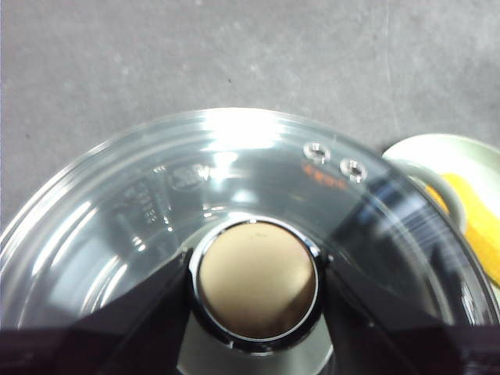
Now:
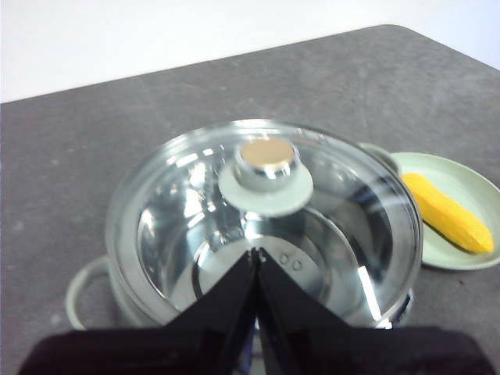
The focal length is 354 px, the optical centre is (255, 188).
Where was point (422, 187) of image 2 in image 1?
[463, 199]
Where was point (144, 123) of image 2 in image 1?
[84, 53]
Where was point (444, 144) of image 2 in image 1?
[487, 116]
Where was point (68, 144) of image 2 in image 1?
out of view
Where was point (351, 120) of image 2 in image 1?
[371, 70]
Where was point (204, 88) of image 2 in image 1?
[172, 0]
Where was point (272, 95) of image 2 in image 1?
[266, 20]
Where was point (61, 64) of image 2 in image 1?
out of view
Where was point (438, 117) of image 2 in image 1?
[482, 73]
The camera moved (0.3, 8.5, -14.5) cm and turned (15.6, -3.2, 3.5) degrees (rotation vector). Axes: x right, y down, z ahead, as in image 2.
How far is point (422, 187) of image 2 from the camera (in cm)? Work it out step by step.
Same point in image 1: (463, 199)
Lens distortion: small
With the camera's turn undone = (463, 199) rotated by (-15.6, 3.2, -3.5) degrees = (504, 286)
Disparity in y = 286 - 187 = 99 px
Pixels from centre = 286 - 188 = 98 px
Depth = (focal length × move down - pixels from centre × move ahead) / disparity = (354 × 8.5 - 98 × (-14.5)) / 99 = (3009 - (-1421)) / 99 = 4430 / 99 = 44.7 cm
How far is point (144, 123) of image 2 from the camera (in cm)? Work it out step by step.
Same point in image 1: (84, 53)
Lens distortion: small
With the camera's turn undone = (84, 53) rotated by (-15.6, 3.2, -3.5) degrees = (112, 166)
Disparity in y = 166 - 123 = 43 px
Pixels from centre = 166 - 188 = -22 px
Depth = (focal length × move down - pixels from centre × move ahead) / disparity = (354 × 8.5 - (-22) × (-14.5)) / 43 = (3009 - 319) / 43 = 2690 / 43 = 62.6 cm
